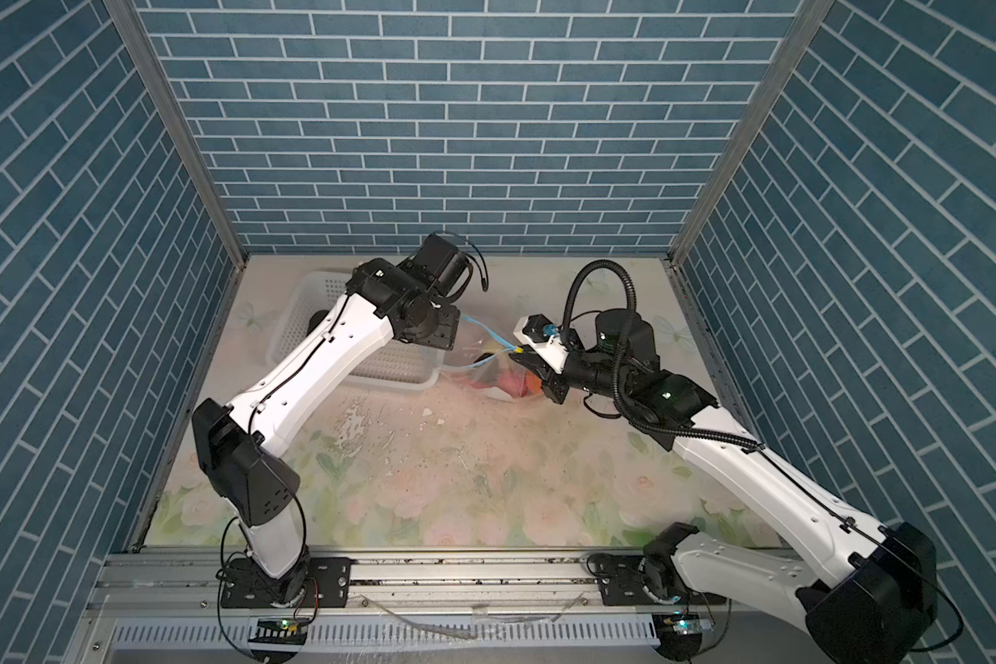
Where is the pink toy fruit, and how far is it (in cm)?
(515, 380), 79.1 cm
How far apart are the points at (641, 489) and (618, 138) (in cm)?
72.5
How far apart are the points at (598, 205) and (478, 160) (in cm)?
33.3
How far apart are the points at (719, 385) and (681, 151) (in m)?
0.528
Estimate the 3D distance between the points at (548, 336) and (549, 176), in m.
0.570
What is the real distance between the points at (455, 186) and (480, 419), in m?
0.547
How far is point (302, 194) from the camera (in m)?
1.118
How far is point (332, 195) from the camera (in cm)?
111.1
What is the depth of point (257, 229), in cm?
121.2
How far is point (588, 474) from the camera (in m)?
0.874
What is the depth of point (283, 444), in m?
0.457
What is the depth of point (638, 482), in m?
0.865
